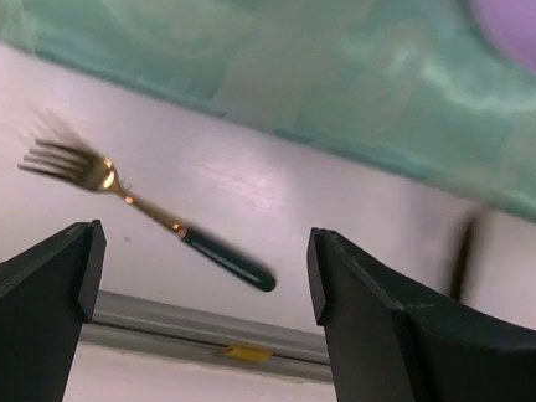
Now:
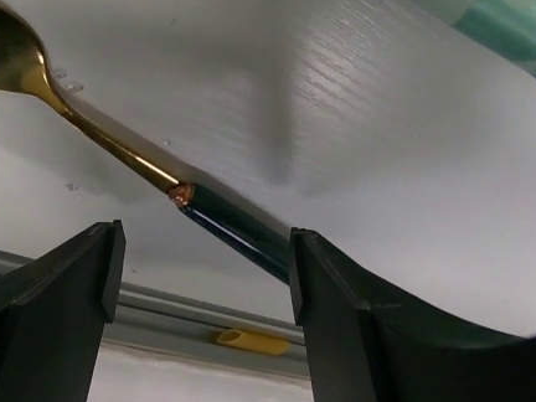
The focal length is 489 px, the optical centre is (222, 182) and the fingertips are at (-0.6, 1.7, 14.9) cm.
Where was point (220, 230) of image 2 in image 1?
[207, 253]
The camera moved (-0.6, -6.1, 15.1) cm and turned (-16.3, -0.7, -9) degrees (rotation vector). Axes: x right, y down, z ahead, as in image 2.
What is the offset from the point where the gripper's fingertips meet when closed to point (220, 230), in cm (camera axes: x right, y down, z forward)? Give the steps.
Same point in image 1: (207, 253)
Lens distortion: small
With the camera's turn undone = (207, 253) rotated by (16.3, 0.7, 9) degrees = (213, 111)
Shift in y = 111 - 230 = -119 px
Pixels from centre = 111 - 182 = -71 px
Depth = (focal length * move down - pixels from centre * move ahead) / shift = (489 * (-6.1) - (-71) * 15.1) / (-119) = (-2982.9 - (-1072.1)) / (-119) = -1910.8 / (-119) = 16.1 cm
Right of the camera = (x - centre x) * depth / focal length = (220 - 222) * 16.1 / 489 = -0.1 cm
Down from the camera = (y - centre y) * depth / focal length = (230 - 182) * 16.1 / 489 = 1.6 cm
From the fingertips = (right, down, depth) - fingertips = (-0.1, 1.6, 16.1) - (-0.6, 1.7, 14.9) = (0.5, -0.1, 1.2) cm
Would the fingertips close on that exact spot? maybe
